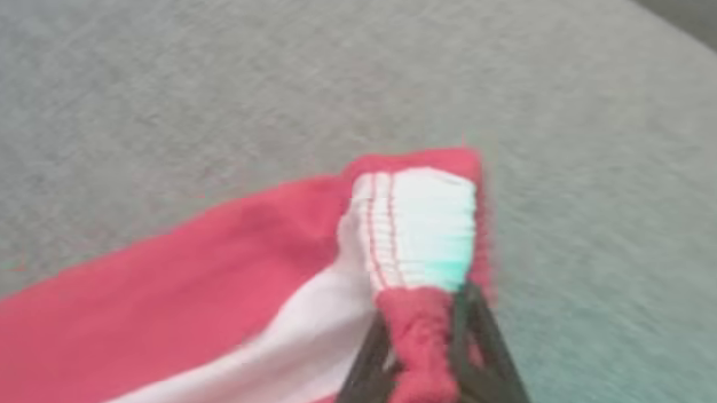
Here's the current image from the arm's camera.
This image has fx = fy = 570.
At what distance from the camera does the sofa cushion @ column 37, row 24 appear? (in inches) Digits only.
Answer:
5.8
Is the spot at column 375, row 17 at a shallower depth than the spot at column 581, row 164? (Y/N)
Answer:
N
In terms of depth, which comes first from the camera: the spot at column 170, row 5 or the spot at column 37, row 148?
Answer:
spot at column 37, row 148
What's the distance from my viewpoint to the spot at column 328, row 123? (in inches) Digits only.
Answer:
5.3
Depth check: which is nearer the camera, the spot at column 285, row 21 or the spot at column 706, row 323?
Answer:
spot at column 706, row 323
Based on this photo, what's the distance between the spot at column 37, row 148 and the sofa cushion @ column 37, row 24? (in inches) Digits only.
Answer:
1.4
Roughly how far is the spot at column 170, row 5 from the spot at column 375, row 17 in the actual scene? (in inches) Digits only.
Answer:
2.0
